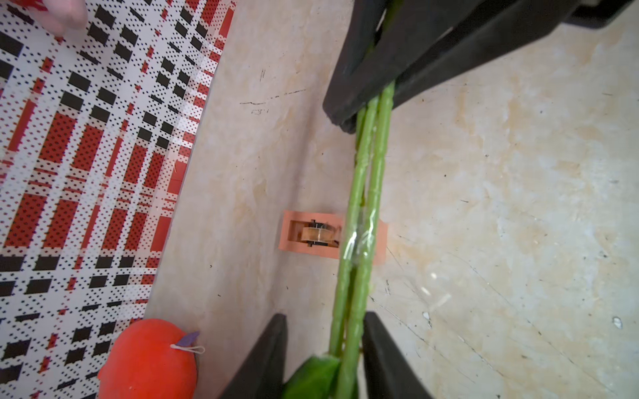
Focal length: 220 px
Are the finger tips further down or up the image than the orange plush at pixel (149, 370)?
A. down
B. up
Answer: B. up
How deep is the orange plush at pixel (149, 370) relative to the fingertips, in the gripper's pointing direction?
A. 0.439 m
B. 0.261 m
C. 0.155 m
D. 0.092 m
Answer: D. 0.092 m
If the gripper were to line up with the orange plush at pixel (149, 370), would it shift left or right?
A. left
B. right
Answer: A. left
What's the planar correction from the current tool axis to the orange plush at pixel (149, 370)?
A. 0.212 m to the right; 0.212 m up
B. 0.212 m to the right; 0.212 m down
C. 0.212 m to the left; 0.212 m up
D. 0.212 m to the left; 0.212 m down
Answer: D. 0.212 m to the left; 0.212 m down
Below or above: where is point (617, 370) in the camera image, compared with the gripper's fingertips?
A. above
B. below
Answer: B. below
